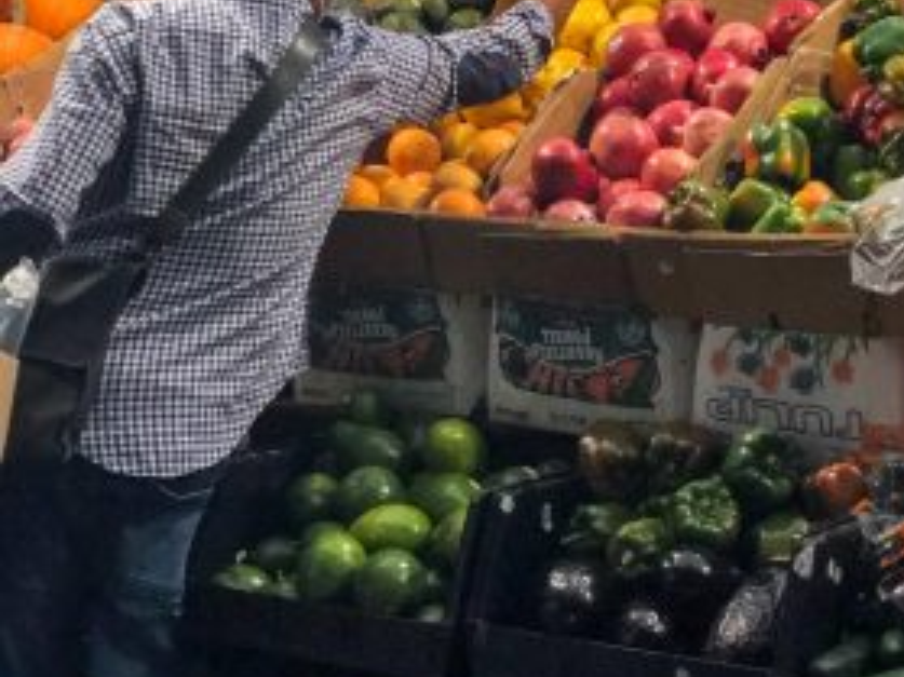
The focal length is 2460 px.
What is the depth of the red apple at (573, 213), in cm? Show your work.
Endpoints: (543, 212), (596, 213)
Physical size: about 10.9 cm
Size in pixels = sqrt((596 - 543)^2 + (213 - 212)^2) = 53 px
Depth = focal length * physical size / size in pixels = 2460 * 10.9 / 53 = 505.9 cm
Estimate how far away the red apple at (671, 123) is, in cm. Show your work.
Endpoints: (648, 115), (692, 115)
Physical size: about 9.3 cm
Size in pixels = 692 - 648 = 44 px
Depth = focal length * physical size / size in pixels = 2460 * 9.3 / 44 = 520.0 cm
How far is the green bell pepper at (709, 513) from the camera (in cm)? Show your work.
Endpoints: (714, 475), (714, 551)
Physical size: about 13.8 cm
Size in pixels = 551 - 475 = 76 px
Depth = focal length * physical size / size in pixels = 2460 * 13.8 / 76 = 446.7 cm
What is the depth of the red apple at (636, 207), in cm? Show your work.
Endpoints: (607, 208), (667, 208)
Physical size: about 11.7 cm
Size in pixels = 667 - 607 = 60 px
Depth = focal length * physical size / size in pixels = 2460 * 11.7 / 60 = 479.7 cm
